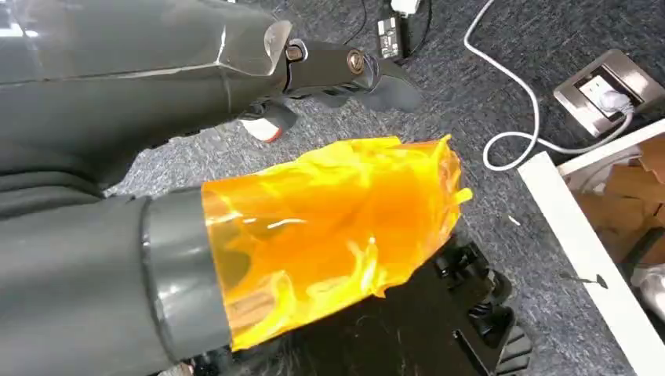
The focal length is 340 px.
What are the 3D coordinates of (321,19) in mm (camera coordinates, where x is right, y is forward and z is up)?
(-40, 780, 397)

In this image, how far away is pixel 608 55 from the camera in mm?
573

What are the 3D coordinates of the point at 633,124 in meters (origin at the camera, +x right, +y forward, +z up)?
(0.488, 0.548, 0.109)

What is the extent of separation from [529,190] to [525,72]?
22.2cm

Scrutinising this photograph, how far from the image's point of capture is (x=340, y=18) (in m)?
0.762

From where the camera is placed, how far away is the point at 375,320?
0.180 m

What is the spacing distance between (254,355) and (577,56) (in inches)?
28.16

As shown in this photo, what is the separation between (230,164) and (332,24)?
41.1cm

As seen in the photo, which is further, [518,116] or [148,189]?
[148,189]

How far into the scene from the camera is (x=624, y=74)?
0.560 metres

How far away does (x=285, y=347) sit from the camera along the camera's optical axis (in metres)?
0.153

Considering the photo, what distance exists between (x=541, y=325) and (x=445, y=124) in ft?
1.319

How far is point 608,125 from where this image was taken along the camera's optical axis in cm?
56.0

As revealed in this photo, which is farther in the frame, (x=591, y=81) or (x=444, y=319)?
(x=591, y=81)

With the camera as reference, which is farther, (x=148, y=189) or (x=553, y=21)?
(x=148, y=189)

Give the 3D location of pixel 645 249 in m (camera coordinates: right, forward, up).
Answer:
(0.439, 0.475, -0.086)

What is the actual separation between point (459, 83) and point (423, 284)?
553 mm

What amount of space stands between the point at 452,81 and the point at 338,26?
0.293 metres

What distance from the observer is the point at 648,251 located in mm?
471

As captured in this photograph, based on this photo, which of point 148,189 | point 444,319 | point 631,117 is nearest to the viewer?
point 444,319

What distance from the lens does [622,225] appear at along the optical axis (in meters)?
0.521

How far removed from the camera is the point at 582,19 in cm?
59.5

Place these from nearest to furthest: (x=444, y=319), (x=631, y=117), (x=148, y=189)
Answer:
(x=444, y=319) → (x=631, y=117) → (x=148, y=189)
